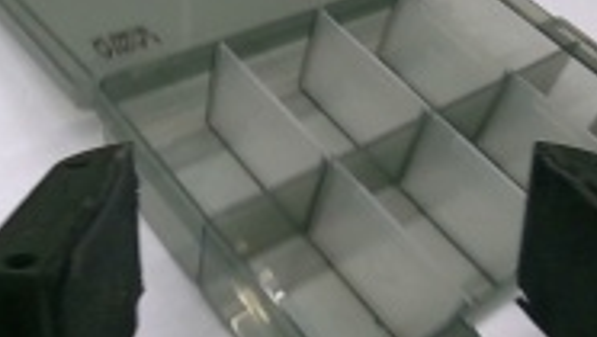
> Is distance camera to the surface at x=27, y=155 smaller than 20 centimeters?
no
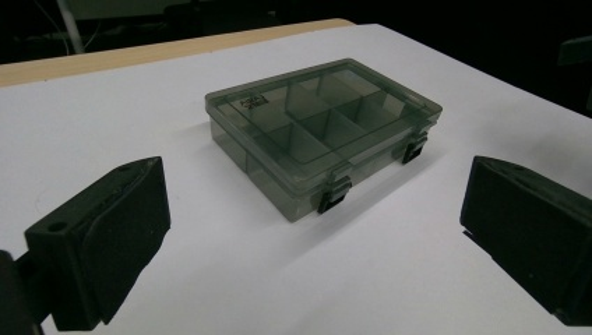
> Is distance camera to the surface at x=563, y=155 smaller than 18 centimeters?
no
